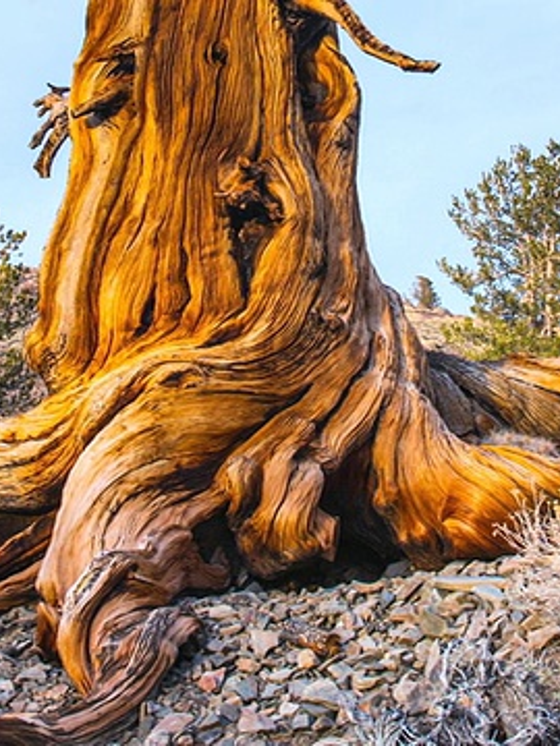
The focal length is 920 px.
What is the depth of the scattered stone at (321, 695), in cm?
348.6
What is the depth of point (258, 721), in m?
3.400
